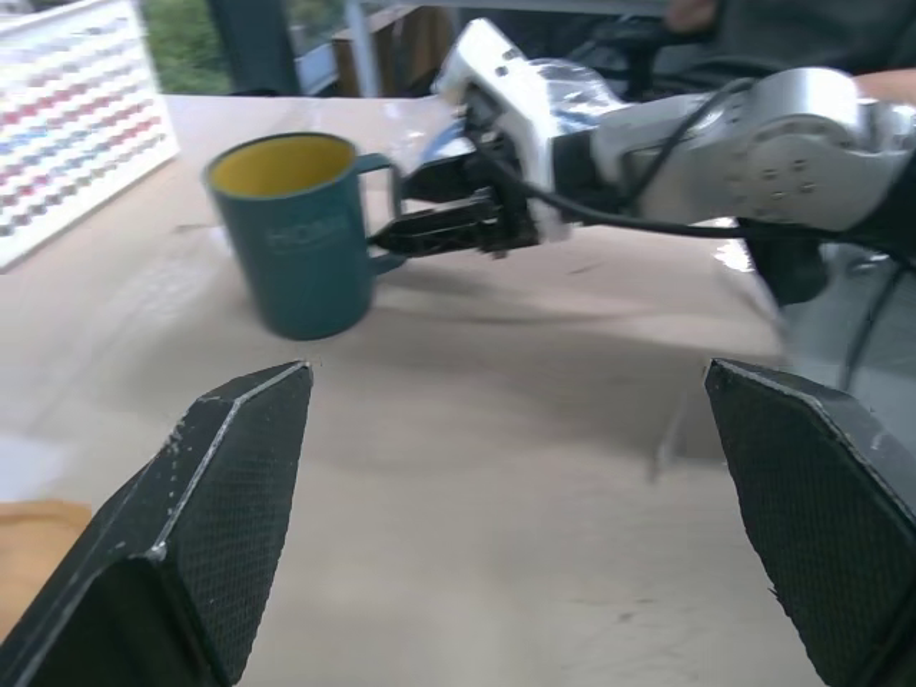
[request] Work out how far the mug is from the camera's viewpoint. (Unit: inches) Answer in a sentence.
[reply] Measured from the camera, the mug is 11.2in away.
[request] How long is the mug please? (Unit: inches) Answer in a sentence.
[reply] Lengthwise, the mug comes in at around 4.6in.
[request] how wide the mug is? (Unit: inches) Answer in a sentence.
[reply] To grasp the mug, the gripper must open about 2.9in.
